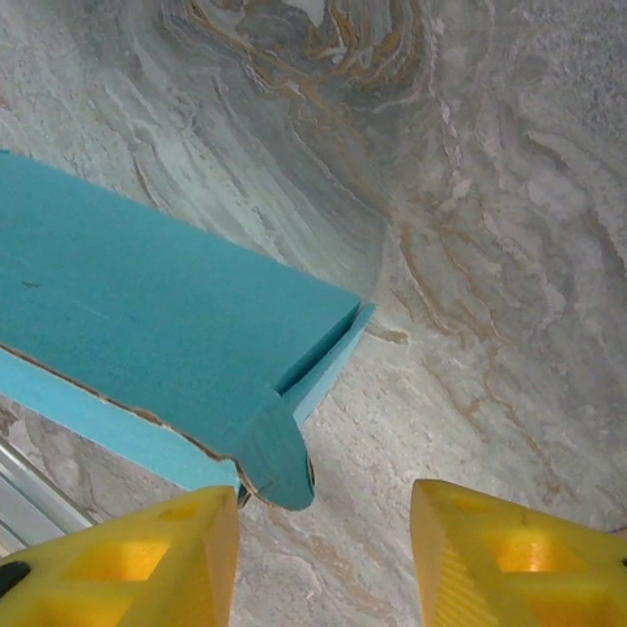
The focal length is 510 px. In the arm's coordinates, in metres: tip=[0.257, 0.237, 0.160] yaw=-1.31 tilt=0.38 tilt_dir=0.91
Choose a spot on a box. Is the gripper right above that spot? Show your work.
Box: at (167, 342)
Spot straight below the gripper: (398, 347)
Error right in the picture ≈ -0.046 m
Error up in the picture ≈ 0.024 m
Picture right, in the arm's axes = (cos(yaw), sin(yaw)) = (cos(-1.31), sin(-1.31)) = (0.258, -0.966)
Picture up, in the arm's axes = (-sin(yaw), cos(yaw)) = (0.966, 0.258)
Move = error right × picture right + error up × picture up = -0.046 × (0.258, -0.966) + 0.024 × (0.966, 0.258) = (0.011, 0.051) m
Target = tip + move = (0.257, 0.237) + (0.011, 0.051) = (0.268, 0.288) m
Distance to move = √(0.011² + 0.051²) = 0.052 m
Lined up (within 0.02 m)? 0.052 ≥ 0.02, so no
